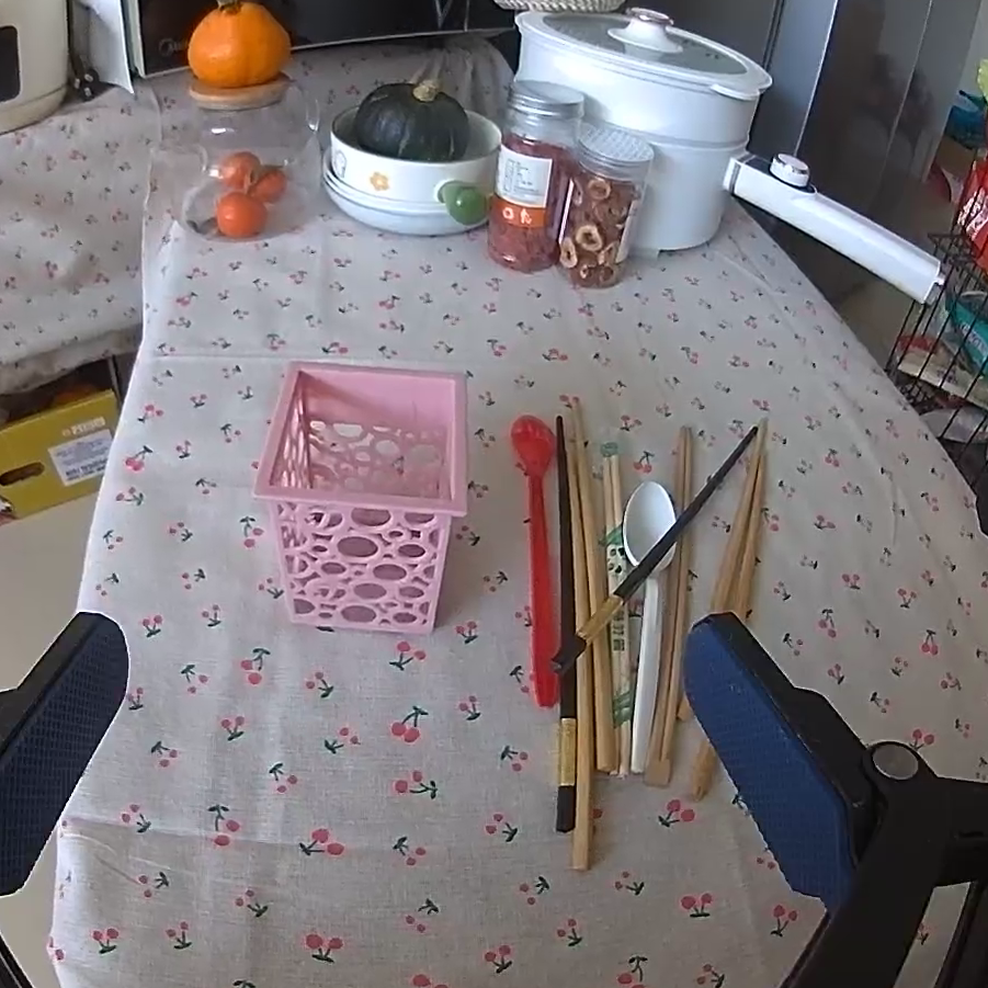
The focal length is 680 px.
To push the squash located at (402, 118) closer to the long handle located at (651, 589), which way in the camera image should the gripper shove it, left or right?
Right.
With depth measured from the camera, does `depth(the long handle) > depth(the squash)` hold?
No.
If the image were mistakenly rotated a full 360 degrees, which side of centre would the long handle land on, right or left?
Right.
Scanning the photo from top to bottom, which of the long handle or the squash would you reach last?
The long handle.
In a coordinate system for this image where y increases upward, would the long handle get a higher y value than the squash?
No.
